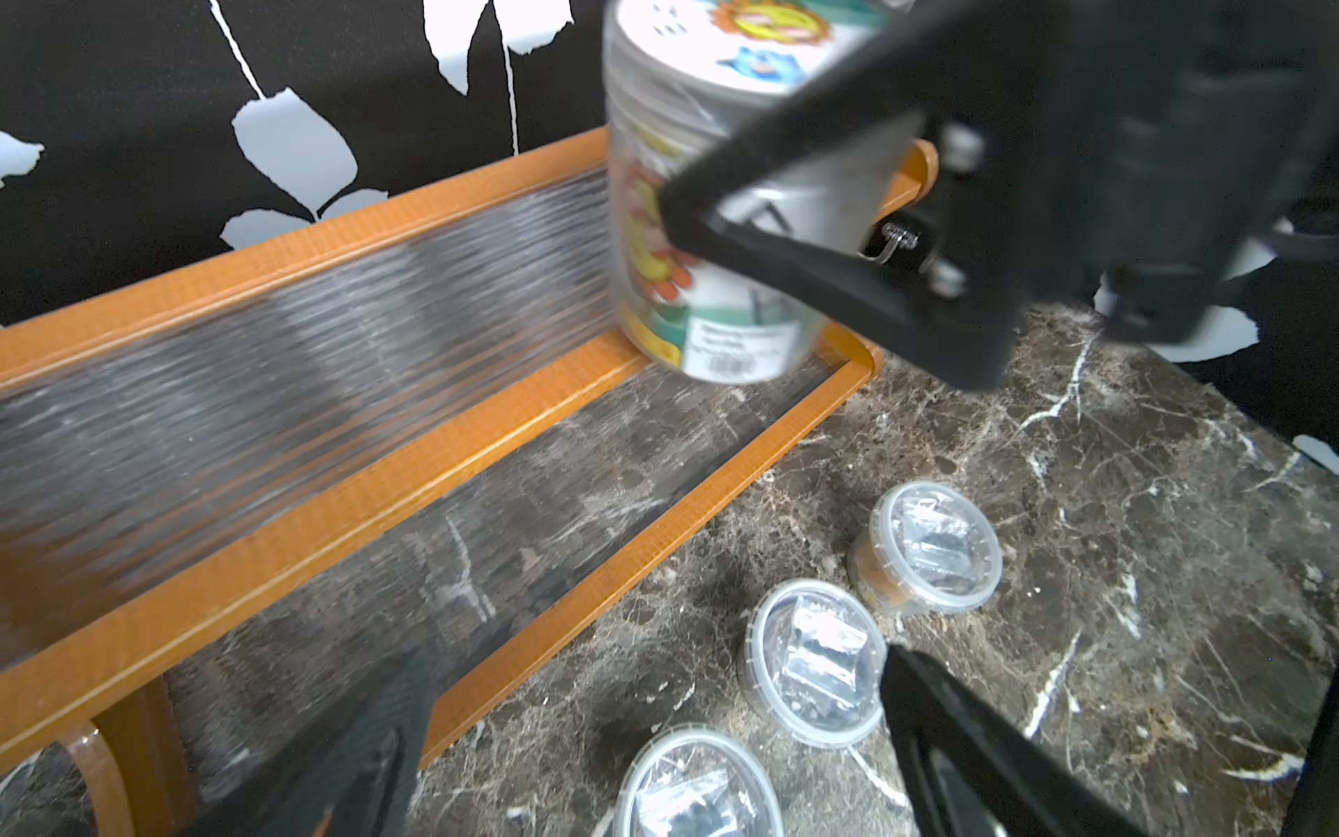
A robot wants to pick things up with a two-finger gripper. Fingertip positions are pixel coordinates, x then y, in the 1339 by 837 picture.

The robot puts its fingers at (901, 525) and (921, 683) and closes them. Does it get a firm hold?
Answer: No

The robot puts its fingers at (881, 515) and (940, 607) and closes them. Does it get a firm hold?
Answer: No

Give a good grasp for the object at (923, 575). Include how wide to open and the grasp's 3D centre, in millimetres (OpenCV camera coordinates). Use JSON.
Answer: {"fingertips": [[863, 492], [963, 635]], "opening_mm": 90, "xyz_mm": [155, 88, 289]}

